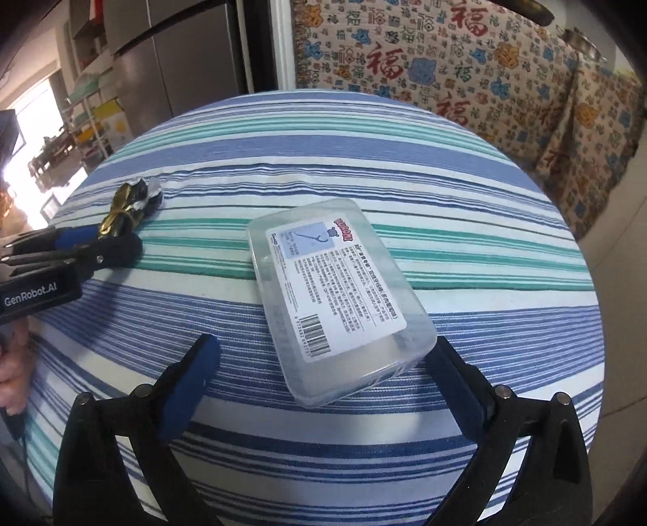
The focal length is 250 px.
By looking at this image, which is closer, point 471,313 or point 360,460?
point 360,460

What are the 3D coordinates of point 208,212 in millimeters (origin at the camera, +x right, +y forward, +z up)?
(-82, 164, 40)

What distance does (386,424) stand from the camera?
0.280ft

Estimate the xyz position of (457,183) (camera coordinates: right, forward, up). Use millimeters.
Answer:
(118, 183, 72)

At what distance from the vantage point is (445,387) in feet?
0.267

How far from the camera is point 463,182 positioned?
0.185m

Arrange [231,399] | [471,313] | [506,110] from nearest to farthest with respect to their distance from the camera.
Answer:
[231,399], [471,313], [506,110]

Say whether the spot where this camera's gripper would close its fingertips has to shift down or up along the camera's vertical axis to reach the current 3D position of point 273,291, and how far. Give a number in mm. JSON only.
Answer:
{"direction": "up", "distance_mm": 27}

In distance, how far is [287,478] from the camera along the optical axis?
7.3cm

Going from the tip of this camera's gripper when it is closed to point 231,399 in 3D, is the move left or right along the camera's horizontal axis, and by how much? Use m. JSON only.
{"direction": "left", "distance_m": 0.040}

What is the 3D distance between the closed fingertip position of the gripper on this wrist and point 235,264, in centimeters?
6.3

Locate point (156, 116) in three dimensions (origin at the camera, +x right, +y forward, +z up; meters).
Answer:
(-0.817, 0.861, 0.748)

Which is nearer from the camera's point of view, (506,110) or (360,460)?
(360,460)

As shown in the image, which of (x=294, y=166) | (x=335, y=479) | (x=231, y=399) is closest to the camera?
(x=335, y=479)

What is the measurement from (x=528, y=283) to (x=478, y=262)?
4.3cm

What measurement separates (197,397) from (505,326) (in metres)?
0.154

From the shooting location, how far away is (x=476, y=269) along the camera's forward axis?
0.130 m

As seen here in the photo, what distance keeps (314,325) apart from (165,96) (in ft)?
4.112

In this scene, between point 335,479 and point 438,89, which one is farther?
point 438,89

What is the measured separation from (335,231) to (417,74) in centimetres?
77.2

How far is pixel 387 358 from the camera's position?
0.265 feet

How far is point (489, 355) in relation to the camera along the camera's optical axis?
0.098 m

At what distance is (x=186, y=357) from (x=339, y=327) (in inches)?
2.35

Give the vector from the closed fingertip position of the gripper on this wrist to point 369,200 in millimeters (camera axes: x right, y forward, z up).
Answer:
(33, 38, 83)

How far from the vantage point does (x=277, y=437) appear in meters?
0.083

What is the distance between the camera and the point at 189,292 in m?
0.124

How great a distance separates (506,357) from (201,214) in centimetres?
21.3
